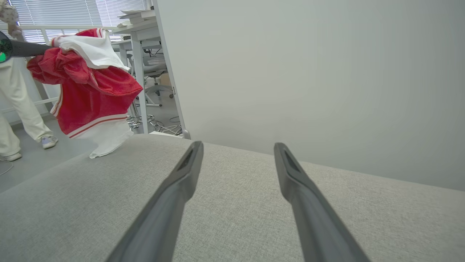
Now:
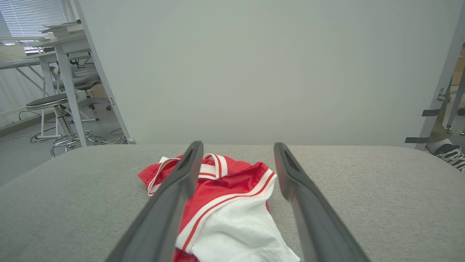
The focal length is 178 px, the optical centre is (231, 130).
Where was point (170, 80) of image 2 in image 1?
[234, 73]
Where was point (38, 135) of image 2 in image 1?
hidden
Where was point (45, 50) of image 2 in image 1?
[124, 38]
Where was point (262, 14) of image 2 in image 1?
out of view
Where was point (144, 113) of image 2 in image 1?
[201, 106]
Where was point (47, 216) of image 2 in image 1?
[84, 215]
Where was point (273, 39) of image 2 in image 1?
[386, 22]
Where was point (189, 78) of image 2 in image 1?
[256, 71]
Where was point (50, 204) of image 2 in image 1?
[92, 199]
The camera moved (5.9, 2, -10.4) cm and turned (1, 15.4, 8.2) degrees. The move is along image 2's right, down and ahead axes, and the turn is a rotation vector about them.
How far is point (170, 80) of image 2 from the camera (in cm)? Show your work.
In image 1: (234, 73)
Lens distortion: small
Corrected for the turn = (234, 73) rotated by (-1, -15.4, -8.2) degrees = (177, 78)
Parallax in x = 177 − 170 = 7 px, too small to triangulate
Estimated depth ≈ 69.1 cm
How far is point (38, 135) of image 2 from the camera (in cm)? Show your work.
In image 1: hidden, so can't triangulate
Estimated depth ≈ 184.7 cm
